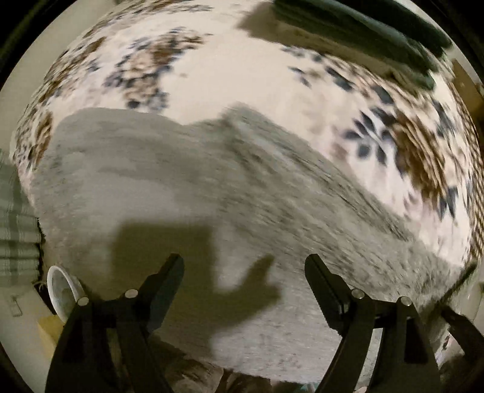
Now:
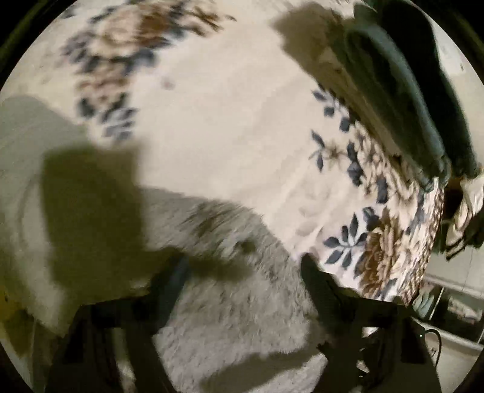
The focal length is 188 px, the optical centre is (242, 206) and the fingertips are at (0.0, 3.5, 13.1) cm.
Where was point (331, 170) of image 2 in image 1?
[316, 84]
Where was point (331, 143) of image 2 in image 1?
[308, 69]
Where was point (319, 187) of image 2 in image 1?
[313, 96]
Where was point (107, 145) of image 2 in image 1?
[153, 113]
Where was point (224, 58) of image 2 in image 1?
[213, 53]
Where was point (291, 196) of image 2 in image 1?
[290, 104]
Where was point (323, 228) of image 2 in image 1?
[334, 125]
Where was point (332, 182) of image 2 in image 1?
[323, 91]
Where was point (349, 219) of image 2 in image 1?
[359, 116]
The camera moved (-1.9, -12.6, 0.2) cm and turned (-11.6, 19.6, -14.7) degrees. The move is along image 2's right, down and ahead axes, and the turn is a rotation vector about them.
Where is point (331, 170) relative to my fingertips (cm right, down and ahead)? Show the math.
In image 1: (316, 84)
Lens distortion: too large to triangulate
Estimated depth ≈ 17.0 cm
Right of the camera ≈ 8.8 cm
Down from the camera ≈ -3.6 cm
From the fingertips = (right, down, depth) - fingertips = (8.8, -3.6, 17.0) - (0.0, 3.5, 13.1) = (8.8, -7.1, 3.9) cm
Would closing now pinch that exact spot? no
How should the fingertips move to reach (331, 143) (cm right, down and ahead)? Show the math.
In image 1: (308, 69)
Lens distortion: too large to triangulate
Estimated depth ≈ 16.8 cm
Right of the camera ≈ 9.0 cm
Down from the camera ≈ -6.5 cm
From the fingertips = (right, down, depth) - fingertips = (9.0, -6.5, 16.8) - (0.0, 3.5, 13.1) = (9.0, -10.0, 3.7) cm
Would closing now pinch that exact spot? no
